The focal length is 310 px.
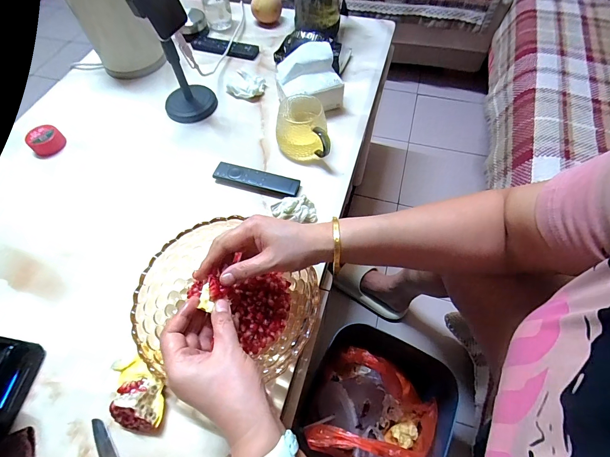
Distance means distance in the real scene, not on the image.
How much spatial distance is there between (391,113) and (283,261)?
1150 millimetres

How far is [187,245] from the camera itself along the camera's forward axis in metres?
0.446

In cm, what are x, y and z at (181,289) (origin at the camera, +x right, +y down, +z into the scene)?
(-18.1, 9.0, 44.8)

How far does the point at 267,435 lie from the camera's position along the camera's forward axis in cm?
24.7

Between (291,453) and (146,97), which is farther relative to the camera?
(146,97)

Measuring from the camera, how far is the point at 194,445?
364 mm

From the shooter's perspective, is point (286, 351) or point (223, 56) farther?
point (223, 56)

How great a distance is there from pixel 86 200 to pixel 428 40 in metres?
1.330

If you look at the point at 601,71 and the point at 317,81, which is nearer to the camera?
the point at 317,81

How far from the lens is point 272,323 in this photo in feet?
1.357

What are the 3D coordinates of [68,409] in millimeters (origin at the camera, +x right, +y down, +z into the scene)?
(-304, 233, 386)

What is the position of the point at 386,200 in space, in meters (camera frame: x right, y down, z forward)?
(0.291, -0.100, 1.125)

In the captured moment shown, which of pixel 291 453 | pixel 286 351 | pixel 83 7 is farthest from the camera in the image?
pixel 83 7

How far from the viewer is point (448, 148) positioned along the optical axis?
122.8cm

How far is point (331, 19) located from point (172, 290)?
28.36 inches

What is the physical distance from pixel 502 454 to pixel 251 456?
0.192 metres

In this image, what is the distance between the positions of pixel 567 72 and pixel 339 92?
0.675m

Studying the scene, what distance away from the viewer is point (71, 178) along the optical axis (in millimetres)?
597

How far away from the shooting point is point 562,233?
27.6 centimetres

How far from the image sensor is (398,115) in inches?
51.01

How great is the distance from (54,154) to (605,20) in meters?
1.586

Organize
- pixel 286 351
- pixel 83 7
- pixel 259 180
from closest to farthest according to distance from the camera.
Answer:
1. pixel 286 351
2. pixel 259 180
3. pixel 83 7

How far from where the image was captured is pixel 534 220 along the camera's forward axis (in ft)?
0.998
